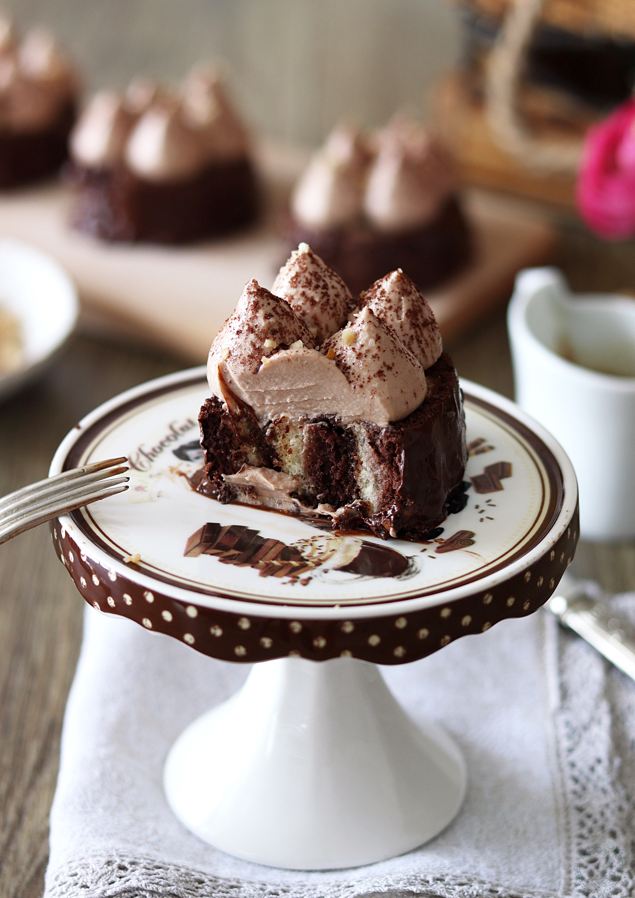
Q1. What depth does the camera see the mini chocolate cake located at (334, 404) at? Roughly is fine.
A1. approx. 16 in

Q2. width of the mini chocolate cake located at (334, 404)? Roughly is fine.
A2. approx. 3 in

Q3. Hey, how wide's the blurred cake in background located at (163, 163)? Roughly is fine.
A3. approx. 3 in

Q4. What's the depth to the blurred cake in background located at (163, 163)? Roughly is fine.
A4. approx. 27 in

